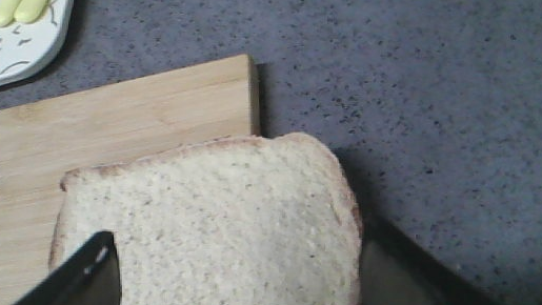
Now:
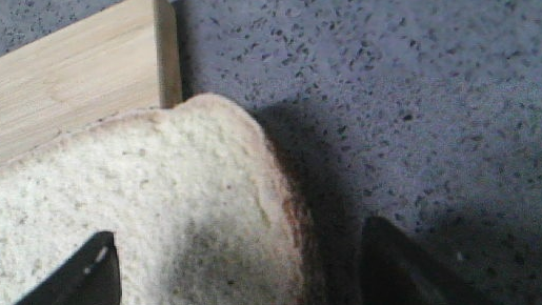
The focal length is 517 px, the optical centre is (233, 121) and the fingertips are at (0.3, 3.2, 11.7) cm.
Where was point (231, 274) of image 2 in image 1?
[312, 251]
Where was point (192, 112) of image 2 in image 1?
[287, 142]
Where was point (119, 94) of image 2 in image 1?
[216, 125]
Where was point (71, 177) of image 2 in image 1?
[190, 176]
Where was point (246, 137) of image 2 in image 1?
[327, 164]
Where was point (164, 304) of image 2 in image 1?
[262, 266]
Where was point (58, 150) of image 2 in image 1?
[179, 156]
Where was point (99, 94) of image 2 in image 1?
[200, 122]
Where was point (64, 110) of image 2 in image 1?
[170, 131]
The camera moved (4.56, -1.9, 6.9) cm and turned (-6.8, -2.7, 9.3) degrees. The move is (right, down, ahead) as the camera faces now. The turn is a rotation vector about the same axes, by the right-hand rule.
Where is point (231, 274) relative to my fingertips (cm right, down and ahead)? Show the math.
Same point in image 1: (312, 251)
Lens distortion: small
Corrected for the turn = (312, 251) rotated by (6.8, 2.7, -9.3) degrees = (350, 172)
Disparity in x = 350 - 231 = 119 px
Pixels from centre = 350 - 233 = 117 px
Depth = (focal length × move right - pixels from centre × move ahead) / disparity = (517 × 4.56 - 117 × 6.9) / 119 = (2357.52 - 807.3) / 119 = 1550.22 / 119 = 13.0 cm
Right of the camera = (x - centre x) × depth / focal length = (231 - 233) × 13.0 / 517 = -0.1 cm
Down from the camera = (y - centre y) × depth / focal length = (274 - 121) × 13.0 / 517 = 3.8 cm
From the fingertips = (right, down, depth) - fingertips = (-0.1, 3.8, 13.0) - (0.3, 3.2, 11.7) = (-0.4, 0.6, 1.3) cm
Between the fingers? maybe
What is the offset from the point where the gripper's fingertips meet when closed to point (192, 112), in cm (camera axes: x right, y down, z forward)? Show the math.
Same point in image 1: (287, 142)
Lens distortion: small
Corrected for the turn = (287, 142) rotated by (6.8, 2.7, -9.3) degrees = (310, 70)
Disparity in x = 310 - 192 = 118 px
Pixels from centre = 310 - 233 = 77 px
Depth = (focal length × move right - pixels from centre × move ahead) / disparity = (517 × 4.56 - 77 × 6.9) / 118 = (2357.52 - 531.3) / 118 = 1826.22 / 118 = 15.5 cm
Right of the camera = (x - centre x) × depth / focal length = (192 - 233) × 15.5 / 517 = -1.2 cm
Down from the camera = (y - centre y) × depth / focal length = (112 - 121) × 15.5 / 517 = -0.3 cm
From the fingertips = (right, down, depth) - fingertips = (-1.2, -0.3, 15.5) - (0.3, 3.2, 11.7) = (-1.5, -3.5, 3.8) cm
Between the fingers? no
